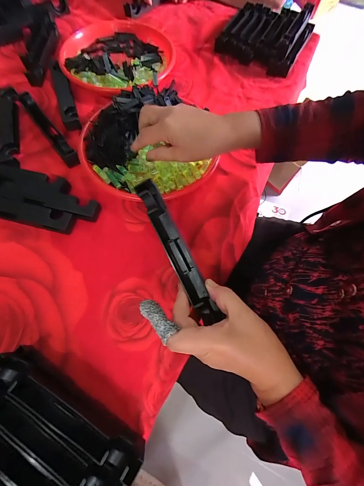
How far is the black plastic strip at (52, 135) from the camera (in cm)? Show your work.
Edge pixels: (20, 93), (76, 165)
Actual size ≈ 17.6 cm
Size in pixels = √((76 - 20)² + (165 - 93)²) = 91 px
Focal length ≈ 230 px
Depth = focal length · actual size / size in pixels = 230 · 17.6 / 91 = 44.5 cm
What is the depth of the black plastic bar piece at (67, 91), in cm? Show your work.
Edge pixels: (55, 60), (73, 130)
Actual size ≈ 15.3 cm
Size in pixels = √((73 - 55)² + (130 - 60)²) = 72 px
Depth = focal length · actual size / size in pixels = 230 · 15.3 / 72 = 48.9 cm
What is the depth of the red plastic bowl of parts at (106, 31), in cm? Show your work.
Edge pixels: (62, 70), (170, 41)
Actual size ≈ 25.7 cm
Size in pixels = √((170 - 62)² + (70 - 41)²) = 112 px
Depth = focal length · actual size / size in pixels = 230 · 25.7 / 112 = 52.8 cm
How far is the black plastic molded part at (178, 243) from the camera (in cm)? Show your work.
Edge pixels: (140, 183), (215, 324)
Actual size ≈ 20.0 cm
Size in pixels = √((215 - 140)² + (324 - 183)²) = 160 px
Depth = focal length · actual size / size in pixels = 230 · 20.0 / 160 = 28.8 cm
